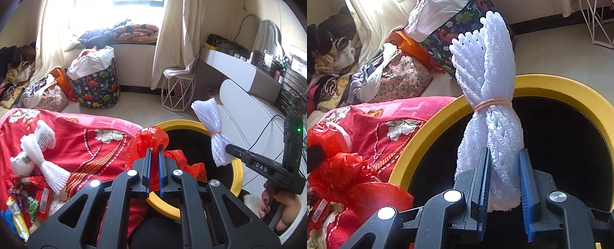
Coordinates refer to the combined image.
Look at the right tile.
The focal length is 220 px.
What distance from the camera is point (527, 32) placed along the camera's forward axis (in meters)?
1.360

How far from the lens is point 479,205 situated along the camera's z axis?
8.1 centimetres

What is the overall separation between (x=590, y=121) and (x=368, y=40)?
6.221 feet

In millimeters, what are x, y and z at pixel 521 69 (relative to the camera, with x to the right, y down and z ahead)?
(347, -321, 1178)

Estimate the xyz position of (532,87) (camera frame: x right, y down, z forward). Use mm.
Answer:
(85, -44, 242)

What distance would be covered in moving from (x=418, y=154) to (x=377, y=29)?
1723 mm

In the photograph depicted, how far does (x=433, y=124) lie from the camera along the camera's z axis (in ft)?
0.992

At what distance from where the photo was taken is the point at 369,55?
1637 millimetres

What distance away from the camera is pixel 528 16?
126.7cm

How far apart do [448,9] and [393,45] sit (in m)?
0.727

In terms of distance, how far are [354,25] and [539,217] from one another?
7.006 ft

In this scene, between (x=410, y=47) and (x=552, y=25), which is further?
(x=410, y=47)

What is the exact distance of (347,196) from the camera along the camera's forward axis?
0.513ft

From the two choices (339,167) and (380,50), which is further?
(380,50)

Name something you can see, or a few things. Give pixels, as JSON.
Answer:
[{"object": "orange band", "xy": [492, 102]}]

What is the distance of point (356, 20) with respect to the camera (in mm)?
1677

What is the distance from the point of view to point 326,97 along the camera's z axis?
5.186ft
